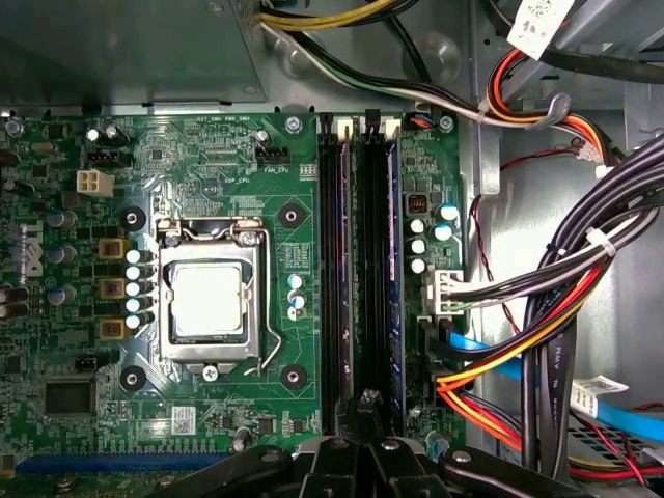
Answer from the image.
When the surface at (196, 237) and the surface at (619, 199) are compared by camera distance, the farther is the surface at (196, 237).
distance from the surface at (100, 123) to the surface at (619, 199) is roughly 9 inches
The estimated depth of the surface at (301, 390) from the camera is 8 inches.
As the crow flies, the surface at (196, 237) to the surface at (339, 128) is 3 inches.
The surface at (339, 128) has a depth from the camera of 7 inches.
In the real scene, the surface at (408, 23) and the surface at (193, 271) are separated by 6 inches, point to point.
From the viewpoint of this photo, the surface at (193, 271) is 7 inches away.
